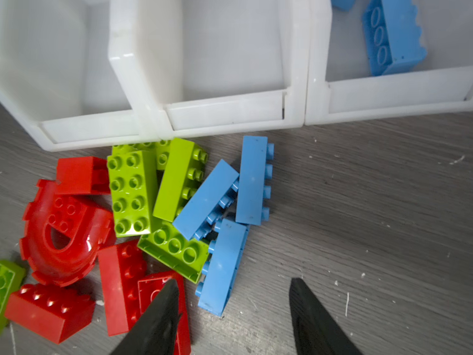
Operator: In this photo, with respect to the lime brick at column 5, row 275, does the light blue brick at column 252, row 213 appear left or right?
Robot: right
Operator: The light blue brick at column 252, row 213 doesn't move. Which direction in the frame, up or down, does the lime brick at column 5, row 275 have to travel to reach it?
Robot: up
